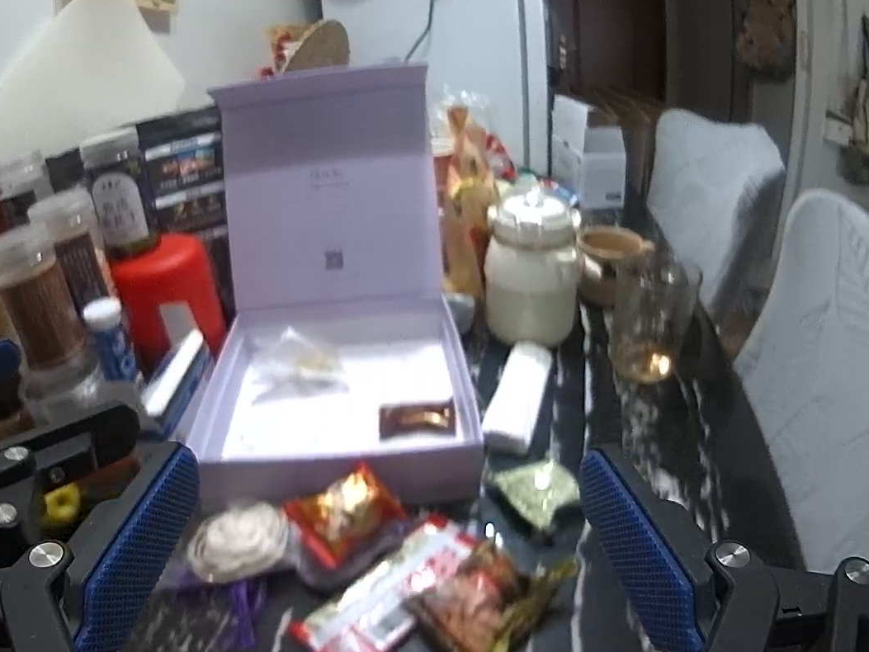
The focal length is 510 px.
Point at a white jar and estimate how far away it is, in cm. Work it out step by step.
Pixel: (531, 269)
Edges: (527, 341), (538, 189)
Size in the image = √((538 − 527)² + (341 − 189)²) = 152 px
True size ≈ 15.3 cm
Distance = focal length × true size / size in the image = 510 × 15.3 / 152 = 51.3 cm
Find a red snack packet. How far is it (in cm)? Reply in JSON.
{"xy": [338, 522], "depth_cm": 28.8}
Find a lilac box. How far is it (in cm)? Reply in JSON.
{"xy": [328, 164], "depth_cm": 51.4}
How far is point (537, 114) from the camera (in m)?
1.05
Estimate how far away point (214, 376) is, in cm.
43.6
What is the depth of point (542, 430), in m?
0.42
